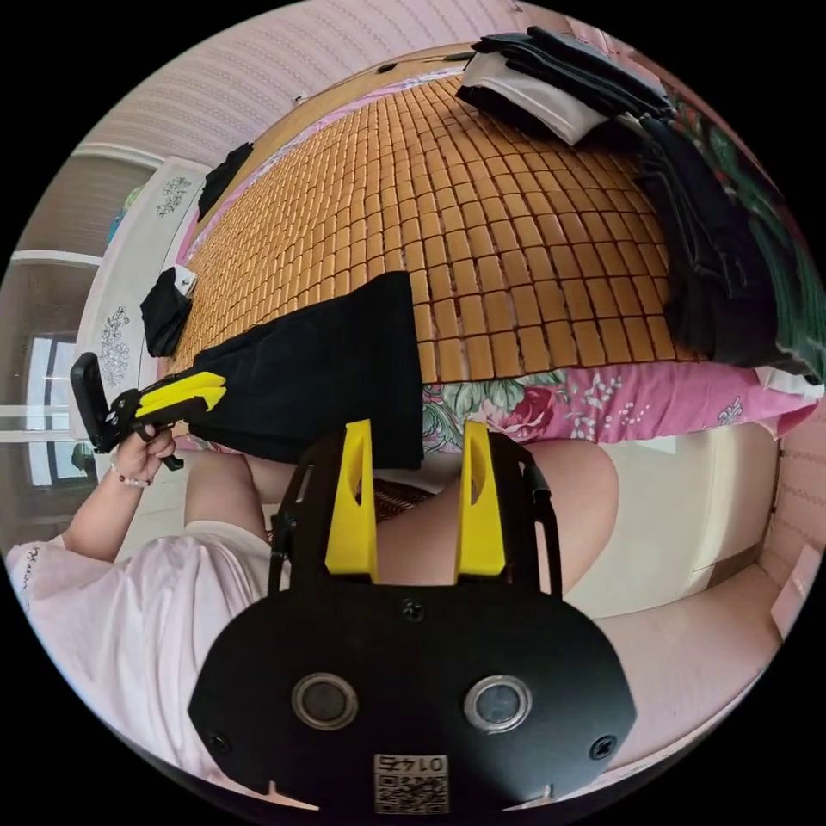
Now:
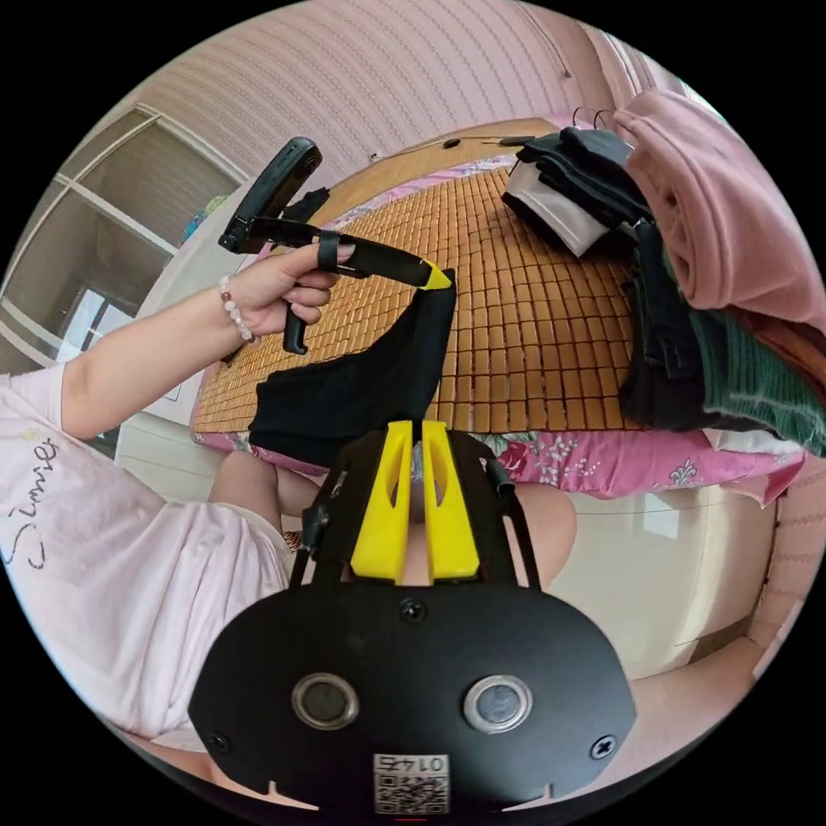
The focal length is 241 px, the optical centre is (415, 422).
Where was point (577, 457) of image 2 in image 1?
[622, 401]
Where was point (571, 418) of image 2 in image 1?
[610, 346]
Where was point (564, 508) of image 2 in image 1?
[608, 476]
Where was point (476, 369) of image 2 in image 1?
[458, 288]
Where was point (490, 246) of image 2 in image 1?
[450, 141]
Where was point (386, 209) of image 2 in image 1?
[314, 138]
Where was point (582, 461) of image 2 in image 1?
[627, 406]
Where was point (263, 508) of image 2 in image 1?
[237, 514]
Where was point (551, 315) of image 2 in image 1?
[554, 208]
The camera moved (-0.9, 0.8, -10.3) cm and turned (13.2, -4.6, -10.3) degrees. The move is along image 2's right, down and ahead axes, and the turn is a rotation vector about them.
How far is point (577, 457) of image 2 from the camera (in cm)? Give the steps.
In image 1: (622, 401)
Lens distortion: too large to triangulate
Depth by eye ≈ 23.9 cm
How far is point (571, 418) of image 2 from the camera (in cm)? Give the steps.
In image 1: (610, 346)
Lens distortion: too large to triangulate
Depth by eye ≈ 24.5 cm
